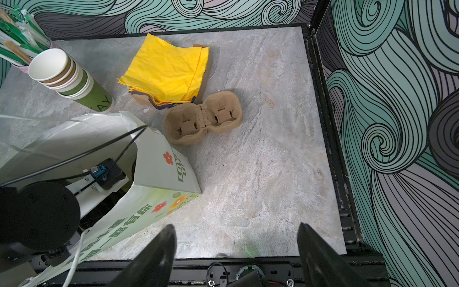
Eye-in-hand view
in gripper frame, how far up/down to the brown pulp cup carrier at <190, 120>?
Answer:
It's 7.4 centimeters down.
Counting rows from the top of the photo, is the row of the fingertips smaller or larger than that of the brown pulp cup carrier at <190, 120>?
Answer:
The row number is larger for the fingertips.
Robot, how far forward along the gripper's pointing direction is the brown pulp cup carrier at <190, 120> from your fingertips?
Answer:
39.9 centimeters more.
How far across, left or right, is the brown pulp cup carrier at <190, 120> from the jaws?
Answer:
Maybe 13.4 centimeters to the left.
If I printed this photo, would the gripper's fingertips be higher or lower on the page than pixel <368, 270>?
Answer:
In the photo, the gripper's fingertips appear higher than pixel <368, 270>.
